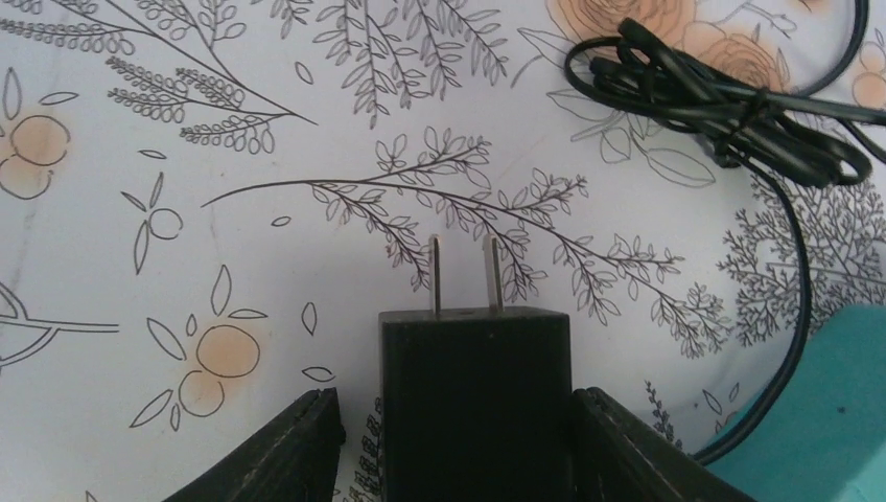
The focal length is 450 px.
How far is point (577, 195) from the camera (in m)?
0.112
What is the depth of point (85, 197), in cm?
9.2
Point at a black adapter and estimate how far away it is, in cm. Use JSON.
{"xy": [474, 361], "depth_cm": 8.6}
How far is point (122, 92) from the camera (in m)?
0.095
